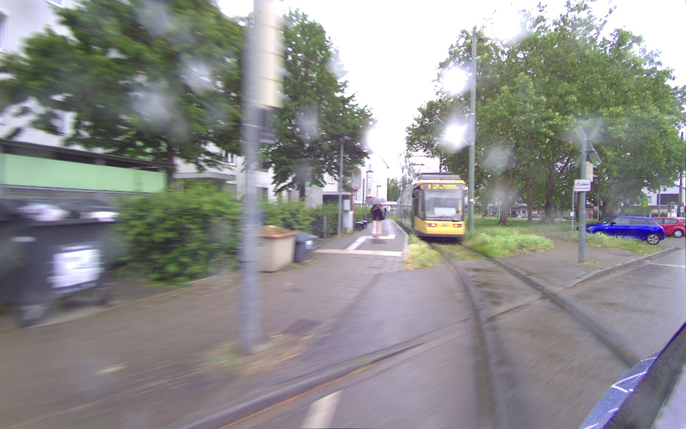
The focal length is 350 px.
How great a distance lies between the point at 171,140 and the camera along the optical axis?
27.1 feet

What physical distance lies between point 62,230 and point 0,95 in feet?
16.1

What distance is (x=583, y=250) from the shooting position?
1339 cm

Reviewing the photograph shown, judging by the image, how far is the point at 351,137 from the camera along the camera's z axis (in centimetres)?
1668

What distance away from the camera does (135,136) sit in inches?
395

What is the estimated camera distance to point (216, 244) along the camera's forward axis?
7022mm

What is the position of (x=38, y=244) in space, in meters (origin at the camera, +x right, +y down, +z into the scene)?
(-3.42, 0.38, 4.05)

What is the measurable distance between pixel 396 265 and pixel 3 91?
9166mm

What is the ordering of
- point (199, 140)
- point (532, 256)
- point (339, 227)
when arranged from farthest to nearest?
point (339, 227), point (532, 256), point (199, 140)

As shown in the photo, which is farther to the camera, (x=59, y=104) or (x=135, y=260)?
(x=59, y=104)

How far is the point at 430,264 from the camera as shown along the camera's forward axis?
937 cm

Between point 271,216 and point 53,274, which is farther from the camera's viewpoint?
point 271,216

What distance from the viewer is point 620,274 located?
903 cm

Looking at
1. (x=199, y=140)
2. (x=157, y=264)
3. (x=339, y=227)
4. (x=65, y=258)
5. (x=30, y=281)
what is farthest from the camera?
(x=339, y=227)

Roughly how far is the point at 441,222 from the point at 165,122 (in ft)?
39.0

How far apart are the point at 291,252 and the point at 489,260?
6172mm

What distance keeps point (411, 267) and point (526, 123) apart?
17271mm

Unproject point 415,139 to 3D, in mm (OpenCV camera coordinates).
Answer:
(5966, -5225, 27352)

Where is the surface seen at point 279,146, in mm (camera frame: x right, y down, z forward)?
(-2928, -3086, 17794)

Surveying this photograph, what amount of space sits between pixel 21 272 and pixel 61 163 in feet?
11.0

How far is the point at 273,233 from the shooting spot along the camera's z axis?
24.5ft

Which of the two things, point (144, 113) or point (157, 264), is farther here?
point (144, 113)

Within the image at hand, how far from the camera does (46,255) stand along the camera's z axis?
4.12 meters
